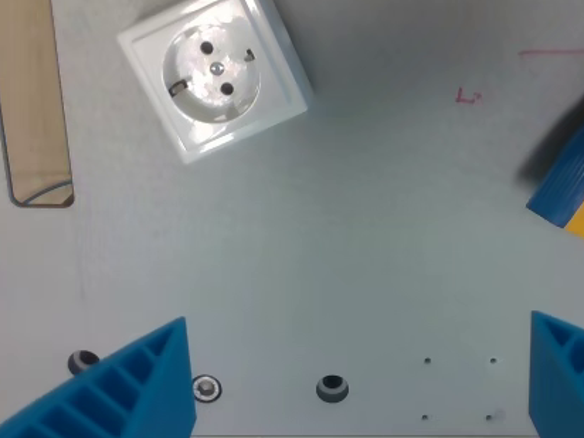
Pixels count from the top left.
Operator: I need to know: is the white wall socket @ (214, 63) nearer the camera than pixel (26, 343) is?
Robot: yes
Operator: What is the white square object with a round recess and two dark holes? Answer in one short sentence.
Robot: It is an electrical power socket.
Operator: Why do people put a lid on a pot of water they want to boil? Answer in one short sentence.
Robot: A lid keeps the heat in, so the water boils faster.
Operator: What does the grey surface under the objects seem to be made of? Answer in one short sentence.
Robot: It seems to be made of metal.
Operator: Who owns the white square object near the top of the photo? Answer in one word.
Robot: Unknown
